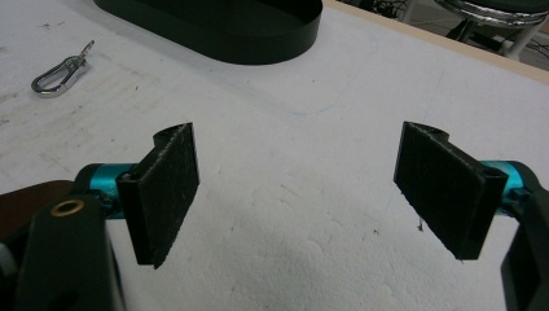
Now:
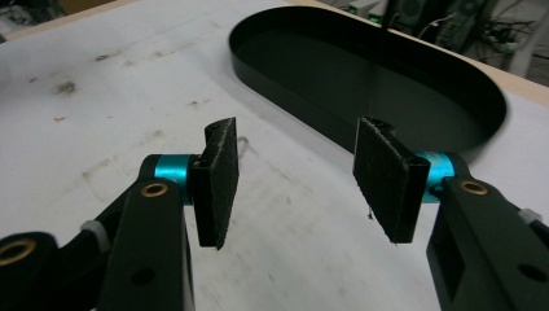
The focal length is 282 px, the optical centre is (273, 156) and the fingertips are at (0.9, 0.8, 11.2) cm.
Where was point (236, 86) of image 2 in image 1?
[95, 12]
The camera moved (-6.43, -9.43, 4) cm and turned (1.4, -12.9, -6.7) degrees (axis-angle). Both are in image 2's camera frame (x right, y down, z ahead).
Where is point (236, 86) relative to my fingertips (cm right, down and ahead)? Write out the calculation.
In image 1: (95, 12)
Lens distortion: small
Without the rotation = (95, 12) rotated by (-1.4, 12.9, 6.7) degrees = (190, 20)
Shift in y = 20 - 86 = -66 px
Pixels from centre = 20 - 156 = -136 px
Depth = (focal length * move down - pixels from centre * move ahead) / shift = (282 * (-9.43) - (-136) * 4) / (-66) = (-2659.26 - (-544)) / (-66) = -2115.26 / (-66) = 32.0 cm
Right of the camera = (x - centre x) * depth / focal length = (236 - 273) * 32.0 / 282 = -4.2 cm
Down from the camera = (y - centre y) * depth / focal length = (86 - 156) * 32.0 / 282 = -7.9 cm
From the fingertips = (right, down, depth) - fingertips = (-4.2, -7.9, 32.0) - (0.9, 0.8, 11.2) = (-5.1, -8.7, 20.8) cm
Between the fingers? no
